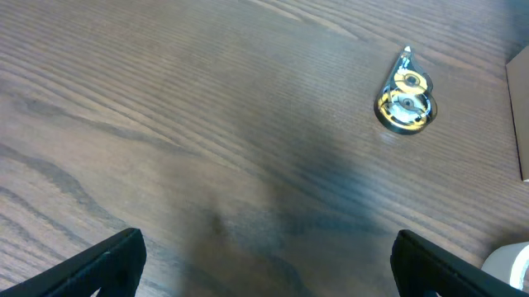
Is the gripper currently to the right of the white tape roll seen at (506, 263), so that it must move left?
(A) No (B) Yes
A
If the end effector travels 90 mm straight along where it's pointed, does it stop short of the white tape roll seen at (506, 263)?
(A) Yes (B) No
B
